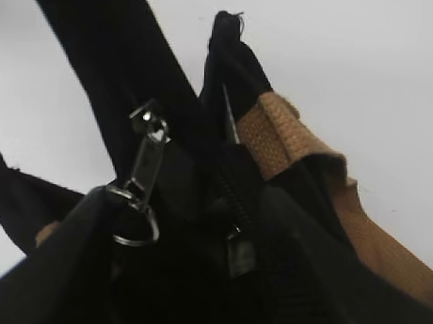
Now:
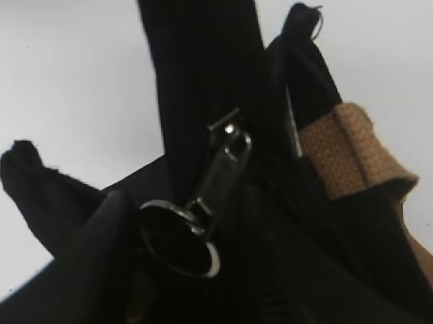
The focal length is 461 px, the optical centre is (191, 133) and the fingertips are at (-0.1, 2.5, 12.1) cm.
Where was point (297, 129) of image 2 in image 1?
[235, 122]
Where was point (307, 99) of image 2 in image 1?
[238, 93]
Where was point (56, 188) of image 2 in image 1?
[21, 187]
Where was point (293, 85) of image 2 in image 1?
[227, 84]
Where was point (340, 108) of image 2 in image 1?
[262, 98]
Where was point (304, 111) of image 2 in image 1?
[238, 105]
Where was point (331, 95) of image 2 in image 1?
[258, 88]
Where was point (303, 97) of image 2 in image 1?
[235, 92]
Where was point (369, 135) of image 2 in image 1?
[288, 119]
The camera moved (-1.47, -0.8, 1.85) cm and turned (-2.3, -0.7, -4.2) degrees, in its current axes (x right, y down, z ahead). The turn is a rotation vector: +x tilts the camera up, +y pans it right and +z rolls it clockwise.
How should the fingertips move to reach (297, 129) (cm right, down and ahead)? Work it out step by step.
In image 1: (235, 122)
Lens distortion: small
Without the rotation = (235, 122) rotated by (2.3, 0.7, 4.2) degrees = (242, 107)
Disparity in x = 242 - 297 = -55 px
Pixels from centre = 242 - 191 = 51 px
Depth = (focal length · move right - pixels from centre · move ahead) / disparity = (461 · (-1.47) - 51 · 1.85) / (-55) = (-677.67 - 94.35) / (-55) = -772.02 / (-55) = 14.0 cm
Right of the camera = (x - centre x) · depth / focal length = (297 - 191) · 14.0 / 461 = 3.2 cm
Down from the camera = (y - centre y) · depth / focal length = (129 - 133) · 14.0 / 461 = -0.1 cm
Offset = (right, down, depth) - fingertips = (3.2, -0.1, 14.0) - (-0.1, 2.5, 12.1) = (3.3, -2.6, 1.9) cm
Between the fingers? no
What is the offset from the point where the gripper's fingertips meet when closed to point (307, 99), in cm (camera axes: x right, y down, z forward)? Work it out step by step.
In image 1: (238, 93)
Lens distortion: small
Without the rotation = (238, 93) rotated by (2.3, 0.7, 4.2) degrees = (247, 78)
Disparity in x = 247 - 307 = -60 px
Pixels from centre = 247 - 191 = 56 px
Depth = (focal length · move right - pixels from centre · move ahead) / disparity = (461 · (-1.47) - 56 · 1.85) / (-60) = (-677.67 - 103.6) / (-60) = -781.27 / (-60) = 13.0 cm
Right of the camera = (x - centre x) · depth / focal length = (307 - 191) · 13.0 / 461 = 3.3 cm
Down from the camera = (y - centre y) · depth / focal length = (99 - 133) · 13.0 / 461 = -1.0 cm
Offset = (right, down, depth) - fingertips = (3.3, -1.0, 13.0) - (-0.1, 2.5, 12.1) = (3.4, -3.5, 0.9) cm
Between the fingers? no
